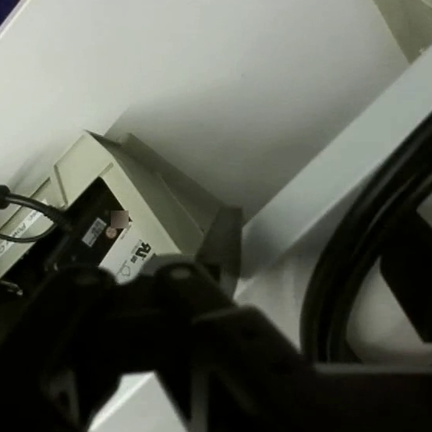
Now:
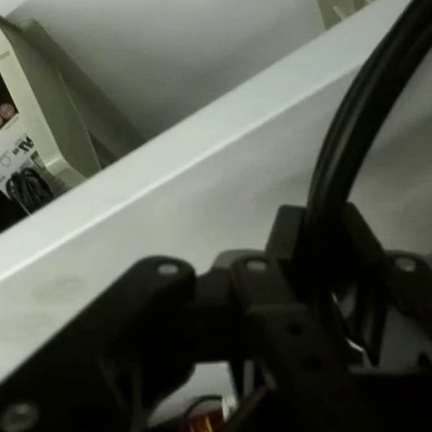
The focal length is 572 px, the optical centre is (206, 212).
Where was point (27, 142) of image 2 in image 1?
[143, 248]
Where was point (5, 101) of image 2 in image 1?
[116, 212]
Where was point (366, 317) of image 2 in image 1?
on the gripper
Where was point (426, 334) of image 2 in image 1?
on the gripper
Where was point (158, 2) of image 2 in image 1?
[242, 88]
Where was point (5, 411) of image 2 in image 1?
on the gripper
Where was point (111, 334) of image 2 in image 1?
on the gripper
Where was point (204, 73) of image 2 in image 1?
[300, 147]
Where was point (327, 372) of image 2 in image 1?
on the gripper
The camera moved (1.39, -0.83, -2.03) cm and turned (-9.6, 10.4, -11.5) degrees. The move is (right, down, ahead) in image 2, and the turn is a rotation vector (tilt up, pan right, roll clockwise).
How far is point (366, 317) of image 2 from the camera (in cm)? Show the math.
Same point in image 1: it moves with the camera, so can't triangulate
Depth by eye ≈ 13.3 cm
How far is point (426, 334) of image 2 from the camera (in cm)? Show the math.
Same point in image 1: it moves with the camera, so can't triangulate
Depth by eye ≈ 9.7 cm
